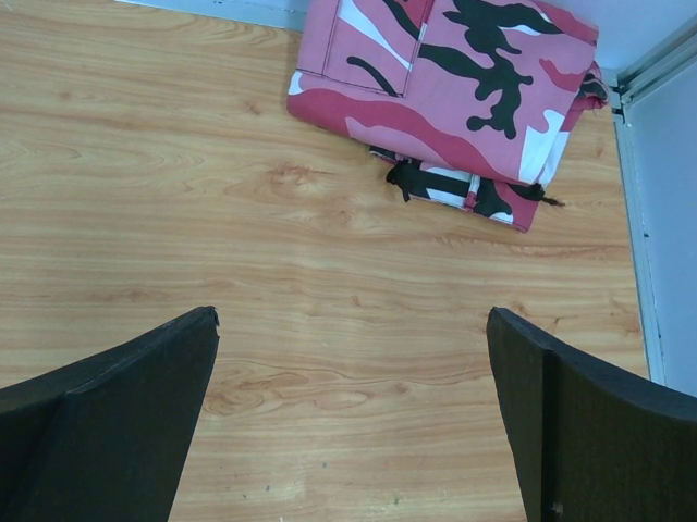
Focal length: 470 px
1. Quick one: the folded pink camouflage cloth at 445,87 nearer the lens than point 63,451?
no
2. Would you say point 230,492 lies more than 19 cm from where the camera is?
yes
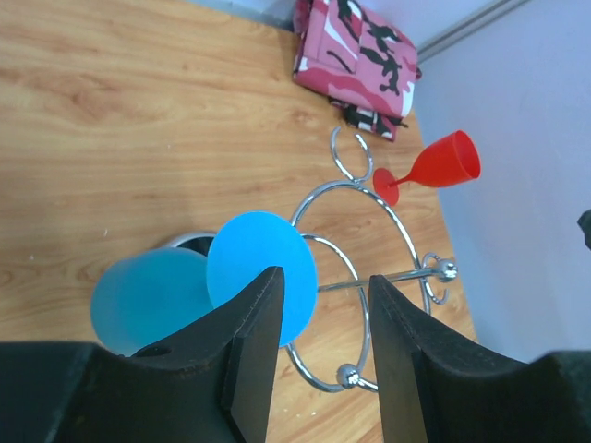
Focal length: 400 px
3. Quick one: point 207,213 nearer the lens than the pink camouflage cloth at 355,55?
yes
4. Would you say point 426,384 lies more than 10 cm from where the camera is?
no
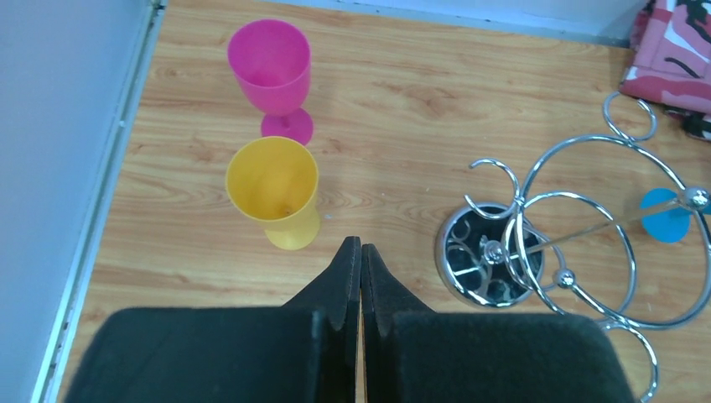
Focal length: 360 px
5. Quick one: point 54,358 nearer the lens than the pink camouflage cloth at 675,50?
yes
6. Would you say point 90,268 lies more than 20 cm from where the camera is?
yes
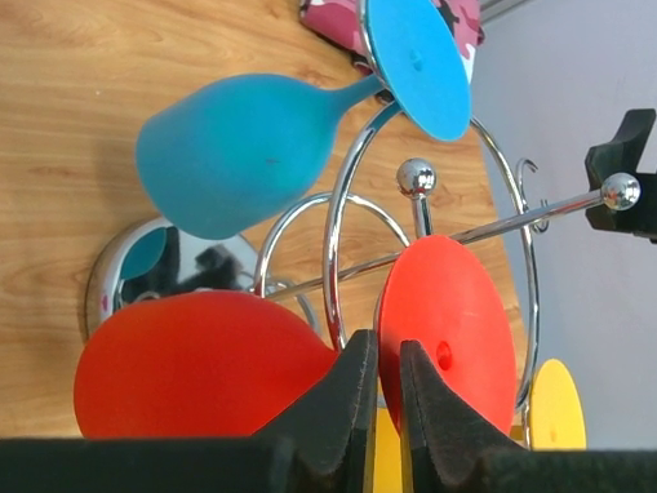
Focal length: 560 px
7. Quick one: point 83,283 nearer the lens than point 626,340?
yes
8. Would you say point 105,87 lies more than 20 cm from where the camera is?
yes
